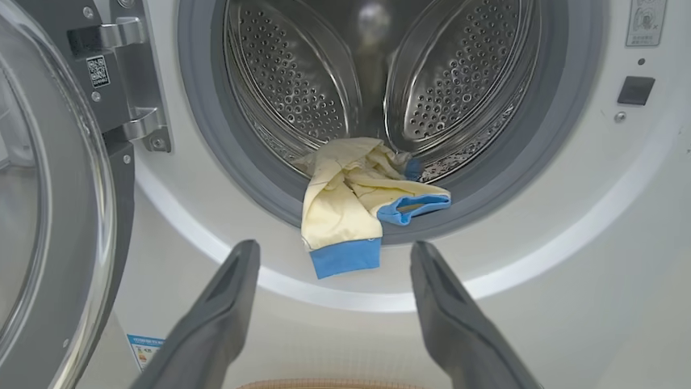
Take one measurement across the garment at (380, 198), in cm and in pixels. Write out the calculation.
Real span ≈ 13.2 cm
Opposite edges: (302, 214), (437, 187)
Apparent span = √((437 - 302)² + (214 - 187)²) = 138 px
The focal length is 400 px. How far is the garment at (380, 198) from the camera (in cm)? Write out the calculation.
Distance = focal length · real span / apparent span = 400 · 13.2 / 138 = 38.3 cm
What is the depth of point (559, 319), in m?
0.408
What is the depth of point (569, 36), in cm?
27.9
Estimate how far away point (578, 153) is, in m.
0.330
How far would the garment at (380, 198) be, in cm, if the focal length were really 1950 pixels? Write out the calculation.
Distance = focal length · real span / apparent span = 1950 · 13.2 / 138 = 186.5 cm
